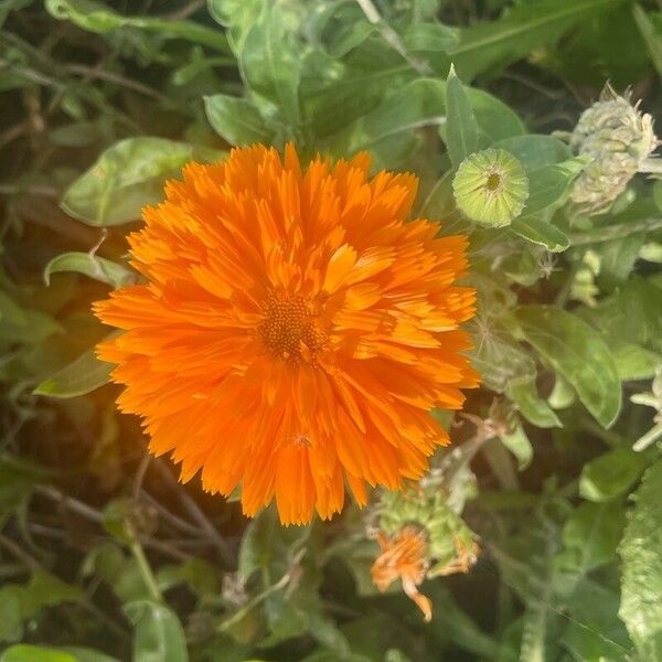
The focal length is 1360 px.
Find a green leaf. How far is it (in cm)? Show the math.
Pixel: (127, 180)
Endpoints: (67, 213), (191, 145)
Size in pixels = sqrt((191 - 67)**2 + (213 - 145)**2) = 141 px
Actual size ~ 3.1 cm
Depth = focal length * actual size / size in pixels = 1360 * 3.1 / 141 = 29.9 cm
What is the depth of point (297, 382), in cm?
26.0
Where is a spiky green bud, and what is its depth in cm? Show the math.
Pixel: (491, 188)
Endpoints: (483, 150), (499, 226)
Size in pixels = sqrt((499 - 483)**2 + (226 - 150)**2) = 78 px
Actual size ~ 1.4 cm
Depth = focal length * actual size / size in pixels = 1360 * 1.4 / 78 = 24.4 cm
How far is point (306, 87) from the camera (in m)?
0.300
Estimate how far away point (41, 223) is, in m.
0.363
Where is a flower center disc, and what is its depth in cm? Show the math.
Pixel: (290, 329)
Endpoints: (269, 295), (313, 361)
Size in pixels = sqrt((313 - 269)**2 + (361 - 295)**2) = 79 px
Actual size ~ 1.5 cm
Depth = focal length * actual size / size in pixels = 1360 * 1.5 / 79 = 25.8 cm
